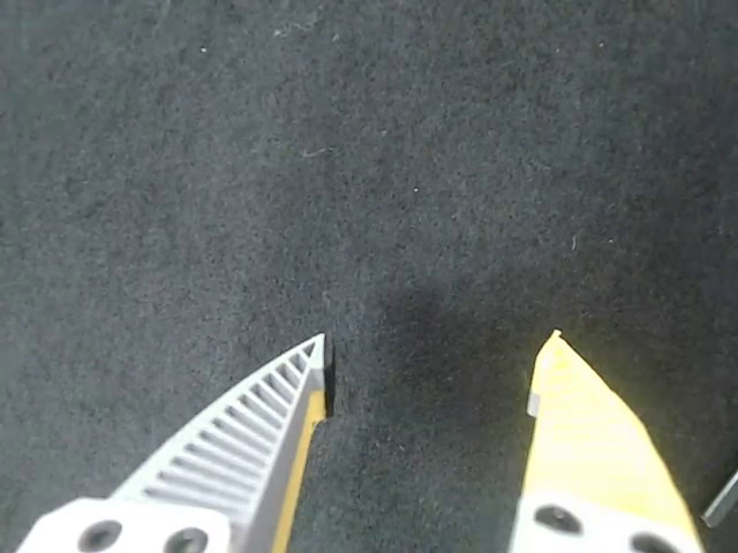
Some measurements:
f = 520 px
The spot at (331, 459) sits 15 cm from the camera.
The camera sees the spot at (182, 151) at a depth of 16 cm.
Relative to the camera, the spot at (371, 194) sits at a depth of 15 cm.
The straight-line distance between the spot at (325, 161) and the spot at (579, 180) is 7 cm.
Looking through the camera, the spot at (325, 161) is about 15 cm away.
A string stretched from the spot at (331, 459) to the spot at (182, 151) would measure 10 cm.
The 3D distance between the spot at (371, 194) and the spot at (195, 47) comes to 7 cm.
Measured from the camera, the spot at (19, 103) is 16 cm away.
